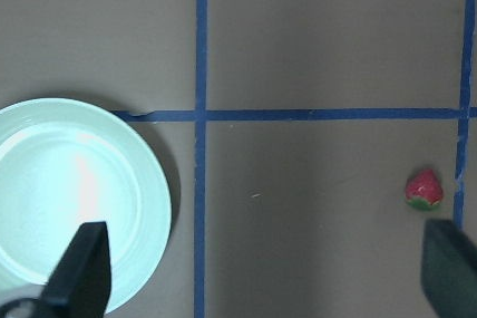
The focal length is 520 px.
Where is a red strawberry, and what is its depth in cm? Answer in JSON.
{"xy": [425, 193], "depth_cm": 46.0}
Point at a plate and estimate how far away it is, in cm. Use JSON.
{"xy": [48, 165], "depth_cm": 46.2}
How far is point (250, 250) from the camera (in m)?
0.48
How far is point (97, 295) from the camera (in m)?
0.13
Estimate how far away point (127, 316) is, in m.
0.48
